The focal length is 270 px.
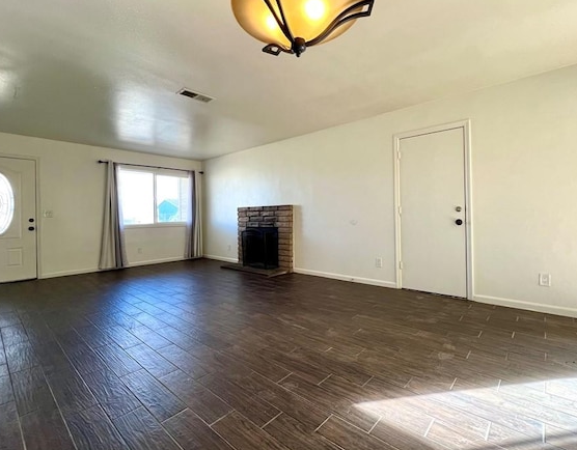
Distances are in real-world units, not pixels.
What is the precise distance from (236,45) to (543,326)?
3746 millimetres

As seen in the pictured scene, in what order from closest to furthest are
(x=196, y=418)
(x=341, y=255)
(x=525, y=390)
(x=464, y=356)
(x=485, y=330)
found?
(x=196, y=418) < (x=525, y=390) < (x=464, y=356) < (x=485, y=330) < (x=341, y=255)

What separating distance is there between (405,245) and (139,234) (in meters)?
5.42

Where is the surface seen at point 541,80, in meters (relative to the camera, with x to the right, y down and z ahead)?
(2.65, -1.53, 2.99)

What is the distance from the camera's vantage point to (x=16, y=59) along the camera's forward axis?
2.30 m

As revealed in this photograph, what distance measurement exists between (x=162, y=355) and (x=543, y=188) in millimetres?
4050

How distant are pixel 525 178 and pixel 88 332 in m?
4.77

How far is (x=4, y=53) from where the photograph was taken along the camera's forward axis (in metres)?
2.20

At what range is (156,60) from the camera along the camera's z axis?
2.41 m

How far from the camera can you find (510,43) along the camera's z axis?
8.00ft

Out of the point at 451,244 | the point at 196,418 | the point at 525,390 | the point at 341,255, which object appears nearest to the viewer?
the point at 196,418

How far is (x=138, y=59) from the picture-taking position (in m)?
2.38

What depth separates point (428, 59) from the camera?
103 inches

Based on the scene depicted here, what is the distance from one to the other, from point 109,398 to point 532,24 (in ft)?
13.1

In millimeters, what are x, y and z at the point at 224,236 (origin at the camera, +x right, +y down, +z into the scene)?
(-1567, 285, 6641)

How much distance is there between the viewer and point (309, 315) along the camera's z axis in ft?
9.80

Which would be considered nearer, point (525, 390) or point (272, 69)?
point (525, 390)

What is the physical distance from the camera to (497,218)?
329 centimetres

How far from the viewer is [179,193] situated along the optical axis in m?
6.82

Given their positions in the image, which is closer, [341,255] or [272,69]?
[272,69]

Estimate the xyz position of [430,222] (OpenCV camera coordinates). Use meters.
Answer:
(1.89, -0.04, 3.77)

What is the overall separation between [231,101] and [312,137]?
6.29 ft

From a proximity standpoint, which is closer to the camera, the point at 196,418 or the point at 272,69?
the point at 196,418
